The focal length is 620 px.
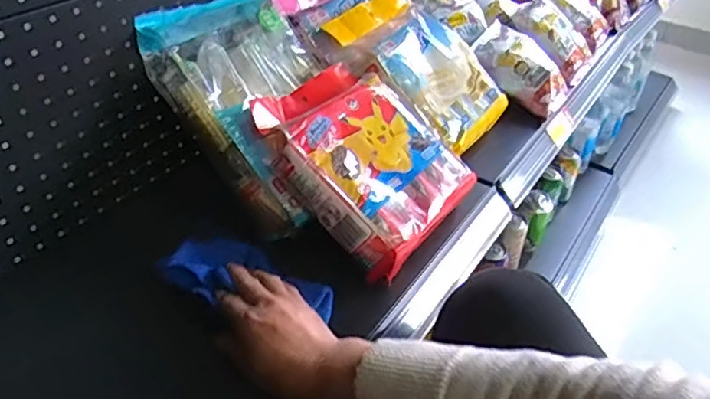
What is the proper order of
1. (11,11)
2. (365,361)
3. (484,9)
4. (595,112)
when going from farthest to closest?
(595,112)
(484,9)
(11,11)
(365,361)

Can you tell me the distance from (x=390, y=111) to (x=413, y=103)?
62 millimetres

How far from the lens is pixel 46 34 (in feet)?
1.881

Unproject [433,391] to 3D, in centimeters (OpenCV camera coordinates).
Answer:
(5.7, 13.8, 44.0)

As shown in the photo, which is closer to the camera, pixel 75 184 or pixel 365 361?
pixel 365 361

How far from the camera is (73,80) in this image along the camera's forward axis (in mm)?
613

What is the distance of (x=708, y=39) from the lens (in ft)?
7.141

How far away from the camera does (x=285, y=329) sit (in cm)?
53.1

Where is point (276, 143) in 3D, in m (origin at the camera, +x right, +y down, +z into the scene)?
(-0.083, -0.059, 0.652)

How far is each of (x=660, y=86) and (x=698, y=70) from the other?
2.197ft

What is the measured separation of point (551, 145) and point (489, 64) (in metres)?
0.156

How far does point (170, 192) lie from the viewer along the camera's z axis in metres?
0.777

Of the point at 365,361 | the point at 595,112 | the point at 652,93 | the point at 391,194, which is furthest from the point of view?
the point at 652,93

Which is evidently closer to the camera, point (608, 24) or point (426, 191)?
point (426, 191)

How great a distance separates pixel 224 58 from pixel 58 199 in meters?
0.228

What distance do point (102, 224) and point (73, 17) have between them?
0.234m

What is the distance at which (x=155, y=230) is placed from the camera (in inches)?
30.00

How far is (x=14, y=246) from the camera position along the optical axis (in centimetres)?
62.8

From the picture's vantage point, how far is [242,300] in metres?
0.584

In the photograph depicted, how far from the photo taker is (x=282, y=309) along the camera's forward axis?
0.548 metres

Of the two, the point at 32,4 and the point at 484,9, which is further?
the point at 484,9

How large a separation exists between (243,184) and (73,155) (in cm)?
17.2

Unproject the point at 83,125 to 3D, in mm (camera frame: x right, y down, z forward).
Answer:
(-278, -76, 644)
